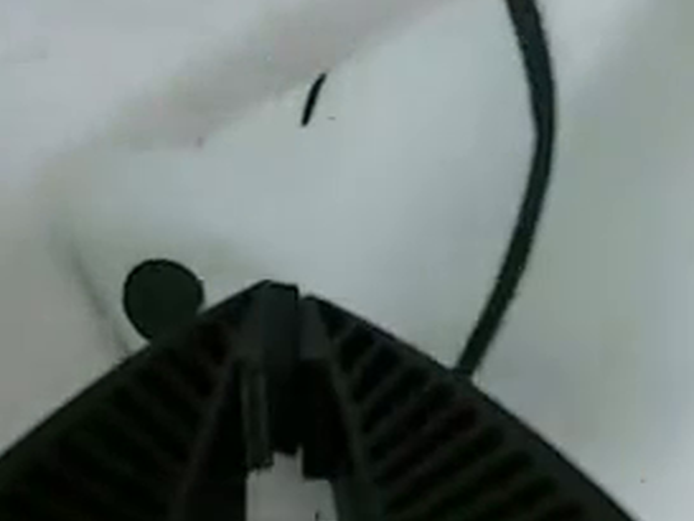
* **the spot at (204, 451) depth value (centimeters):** 10.4
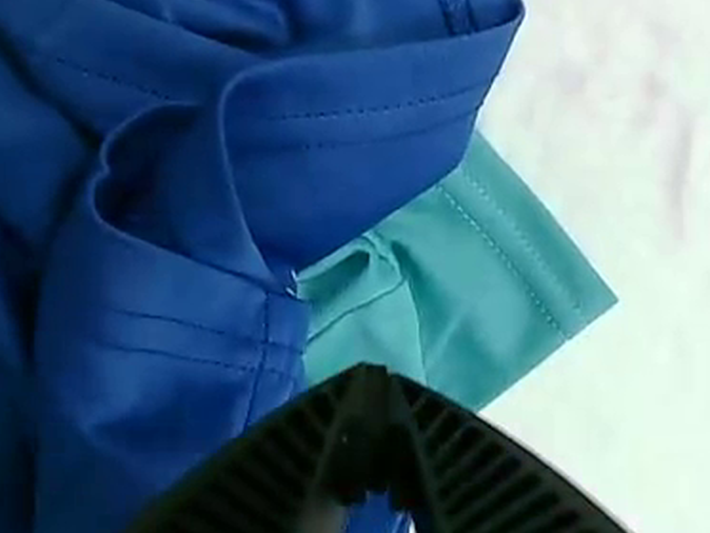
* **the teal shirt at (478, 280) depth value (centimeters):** 21.2
